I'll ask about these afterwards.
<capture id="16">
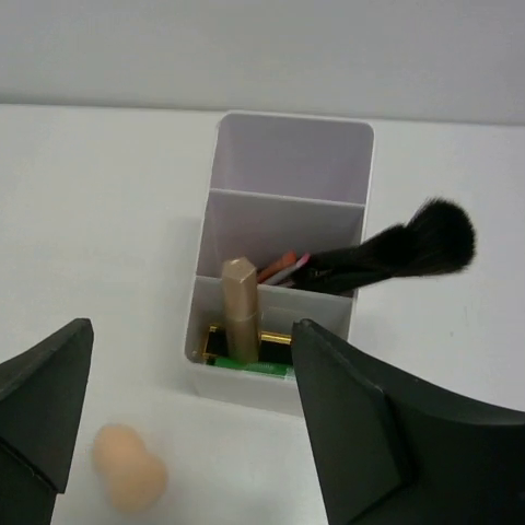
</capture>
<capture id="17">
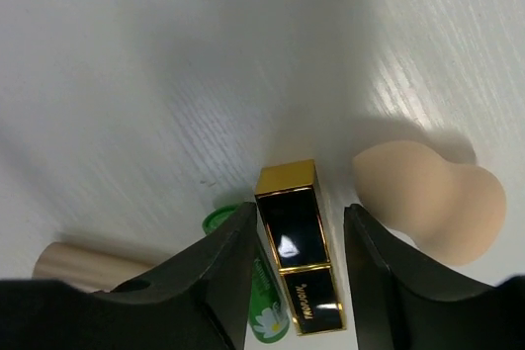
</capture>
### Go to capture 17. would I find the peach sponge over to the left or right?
right

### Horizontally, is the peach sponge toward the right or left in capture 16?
left

